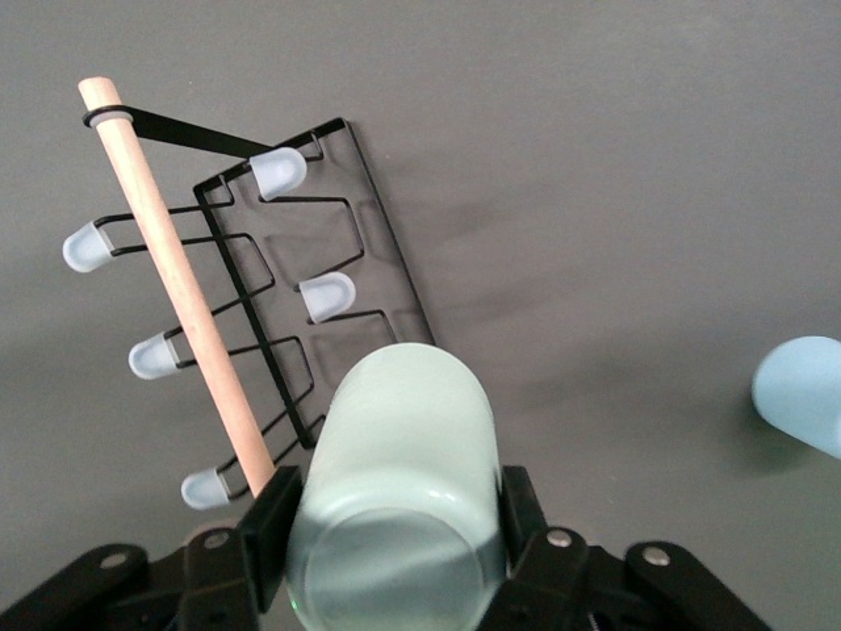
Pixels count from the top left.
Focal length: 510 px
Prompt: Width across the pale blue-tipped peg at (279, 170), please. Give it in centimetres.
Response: 2.4cm.

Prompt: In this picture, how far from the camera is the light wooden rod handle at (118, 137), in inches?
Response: 8.5in.

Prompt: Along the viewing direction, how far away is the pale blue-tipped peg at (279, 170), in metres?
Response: 0.236m.

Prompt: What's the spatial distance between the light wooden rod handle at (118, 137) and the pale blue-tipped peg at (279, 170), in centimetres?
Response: 6.7cm.

